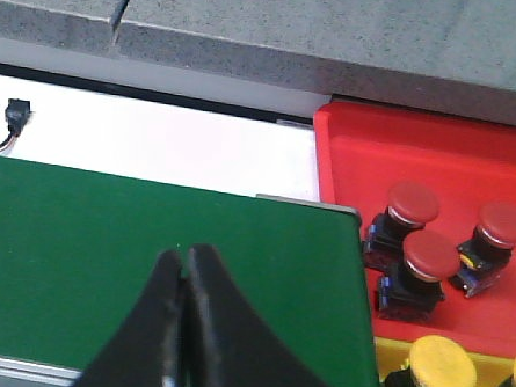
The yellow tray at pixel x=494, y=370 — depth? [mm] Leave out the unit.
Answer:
375
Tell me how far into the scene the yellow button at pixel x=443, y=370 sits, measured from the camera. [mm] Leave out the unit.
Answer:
320
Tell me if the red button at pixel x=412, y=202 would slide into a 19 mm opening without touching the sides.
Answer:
no
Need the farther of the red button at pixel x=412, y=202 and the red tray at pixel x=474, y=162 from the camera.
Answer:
red tray
